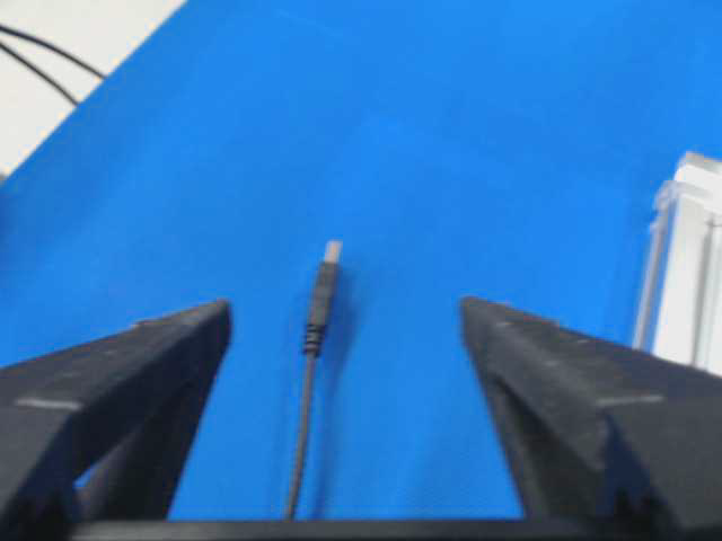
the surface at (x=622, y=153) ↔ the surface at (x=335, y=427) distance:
0.188 m
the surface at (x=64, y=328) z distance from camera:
0.253 m
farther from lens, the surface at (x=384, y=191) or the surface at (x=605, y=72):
the surface at (x=605, y=72)
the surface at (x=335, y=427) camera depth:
0.244 m
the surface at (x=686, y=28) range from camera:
0.394 m
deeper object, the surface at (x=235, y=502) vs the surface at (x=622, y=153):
the surface at (x=622, y=153)
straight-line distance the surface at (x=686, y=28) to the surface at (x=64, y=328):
0.347 m
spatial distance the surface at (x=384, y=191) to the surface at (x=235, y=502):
0.140 m
